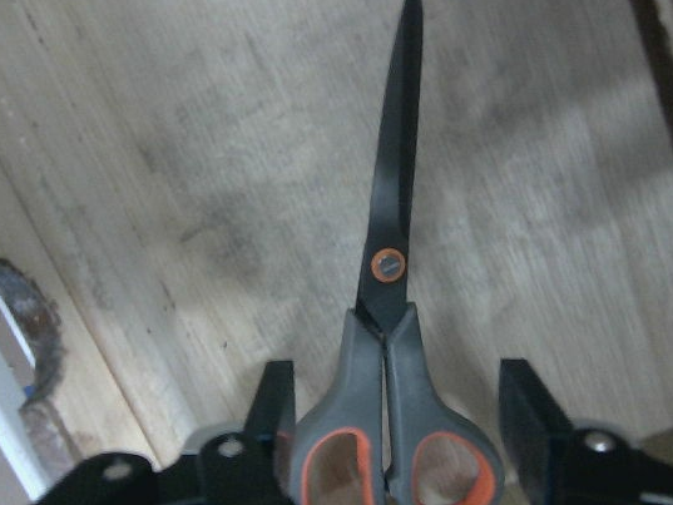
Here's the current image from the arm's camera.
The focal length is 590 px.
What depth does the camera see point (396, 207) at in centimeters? 16.5cm.
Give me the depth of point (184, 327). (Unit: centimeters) 21.5cm.
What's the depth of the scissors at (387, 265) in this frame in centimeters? 16.9cm.
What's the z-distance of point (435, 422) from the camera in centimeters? 18.0cm.
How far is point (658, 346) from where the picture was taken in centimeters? 20.6cm.
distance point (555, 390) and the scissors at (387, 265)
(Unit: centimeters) 9.0cm.
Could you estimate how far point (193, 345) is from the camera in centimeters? 21.5cm.
